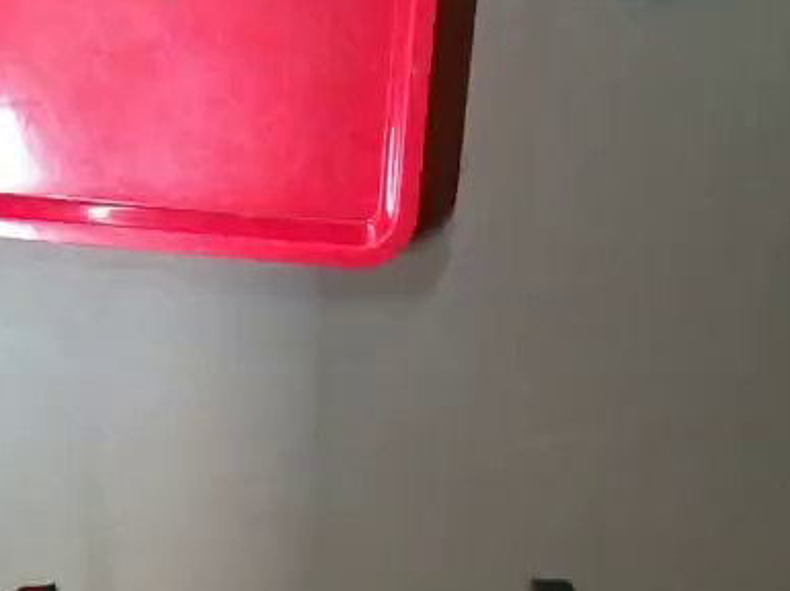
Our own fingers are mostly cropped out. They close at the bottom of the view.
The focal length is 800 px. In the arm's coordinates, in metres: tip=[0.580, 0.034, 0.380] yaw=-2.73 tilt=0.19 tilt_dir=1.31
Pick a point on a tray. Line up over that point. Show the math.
Tray: pixel (181, 21)
Where the gripper would land: (399, 254)
Gap right in the picture: about -0.136 m
Gap up in the picture: about 0.139 m
Picture right, in the arm's axes = (cos(yaw), sin(yaw)) = (cos(-2.73), sin(-2.73)) = (-0.916, -0.400)
Picture up, in the arm's axes = (-sin(yaw), cos(yaw)) = (0.400, -0.916)
Move = gap right * picture right + gap up * picture up = -0.136 * (-0.916, -0.400) + 0.139 * (0.400, -0.916) = (0.180, -0.073) m
New position = tip + move = (0.580, 0.034) + (0.180, -0.073) = (0.760, -0.039) m
Distance to move = sqrt(0.180^2 + (-0.073)^2) = 0.194 m
Lined up to begin with (within 0.02 m)? 0.194 >= 0.02, so no
